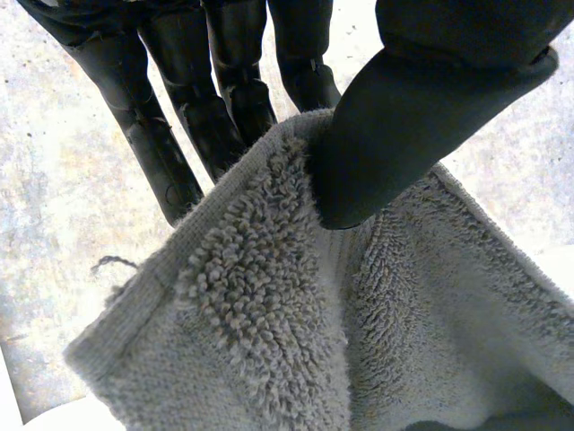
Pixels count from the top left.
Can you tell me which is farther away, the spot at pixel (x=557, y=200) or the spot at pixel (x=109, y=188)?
the spot at pixel (x=557, y=200)
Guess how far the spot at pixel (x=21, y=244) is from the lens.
~60.4 centimeters
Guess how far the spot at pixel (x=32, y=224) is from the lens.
~60.7 centimeters
